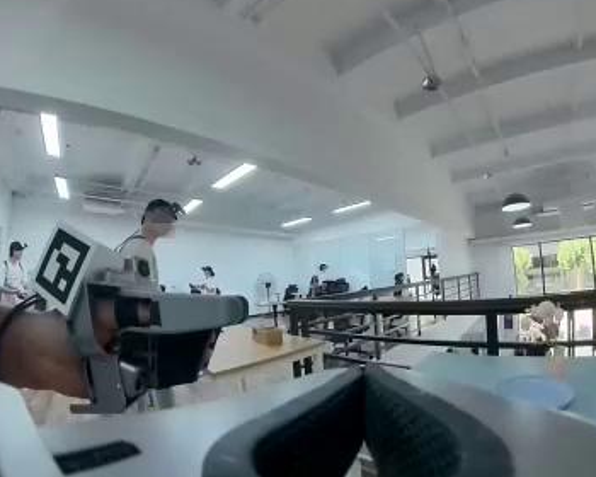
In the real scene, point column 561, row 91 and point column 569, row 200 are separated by 3.6 m, point to point.
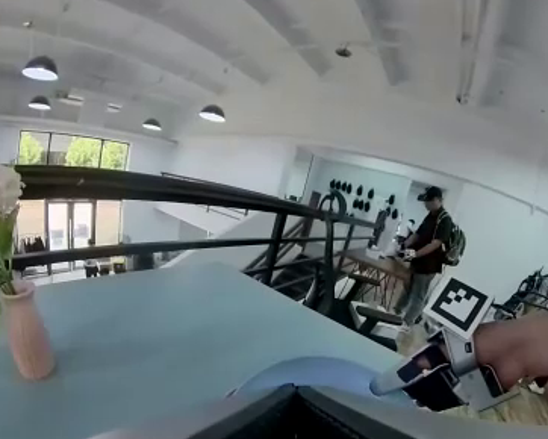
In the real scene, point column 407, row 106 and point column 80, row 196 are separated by 4.7 m, point to point.
